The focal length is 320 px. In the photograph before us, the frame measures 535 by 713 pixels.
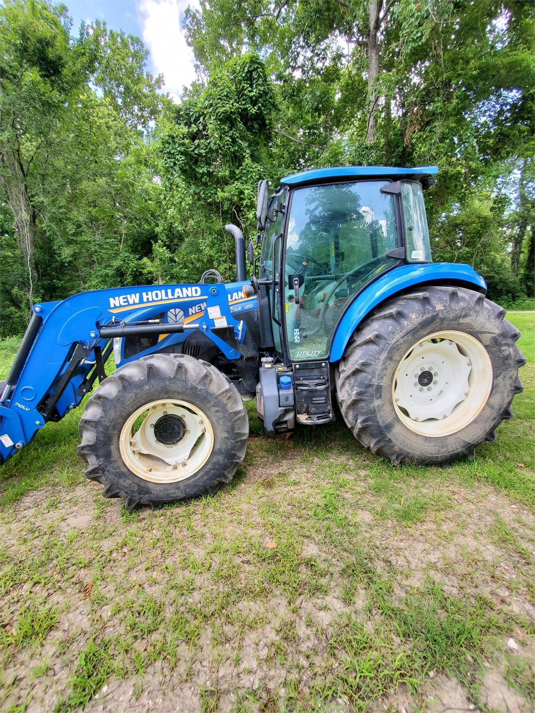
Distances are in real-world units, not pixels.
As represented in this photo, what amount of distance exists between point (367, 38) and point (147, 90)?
40.4 feet

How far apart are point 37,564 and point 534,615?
2542 millimetres

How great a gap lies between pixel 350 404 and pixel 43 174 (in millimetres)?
14020

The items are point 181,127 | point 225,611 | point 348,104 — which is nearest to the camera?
point 225,611

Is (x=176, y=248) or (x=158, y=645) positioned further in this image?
(x=176, y=248)

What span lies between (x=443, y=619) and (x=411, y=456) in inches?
45.4

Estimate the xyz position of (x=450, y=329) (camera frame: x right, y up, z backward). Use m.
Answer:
(1.37, 0.20, -2.40)

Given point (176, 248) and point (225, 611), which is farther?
point (176, 248)

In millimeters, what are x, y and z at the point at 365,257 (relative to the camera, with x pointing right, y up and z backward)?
(811, 816, -2643)

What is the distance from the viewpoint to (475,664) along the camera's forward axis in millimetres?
1286

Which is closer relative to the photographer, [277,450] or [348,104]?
[277,450]

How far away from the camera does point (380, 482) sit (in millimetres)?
2387

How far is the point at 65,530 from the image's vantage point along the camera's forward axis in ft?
6.86

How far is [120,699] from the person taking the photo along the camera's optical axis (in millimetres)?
1218

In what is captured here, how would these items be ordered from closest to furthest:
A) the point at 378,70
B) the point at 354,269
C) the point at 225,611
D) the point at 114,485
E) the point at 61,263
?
the point at 225,611
the point at 114,485
the point at 354,269
the point at 378,70
the point at 61,263

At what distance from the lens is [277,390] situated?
261 centimetres

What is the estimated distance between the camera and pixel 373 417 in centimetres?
237

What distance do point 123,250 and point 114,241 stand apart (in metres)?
0.55

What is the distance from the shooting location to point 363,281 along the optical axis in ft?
8.70

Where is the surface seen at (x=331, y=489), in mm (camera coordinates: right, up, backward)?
(466, -972, -2340)

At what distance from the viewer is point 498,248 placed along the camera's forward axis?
20953 millimetres

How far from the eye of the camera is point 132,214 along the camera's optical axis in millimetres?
12461

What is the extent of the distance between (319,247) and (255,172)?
6.51 metres
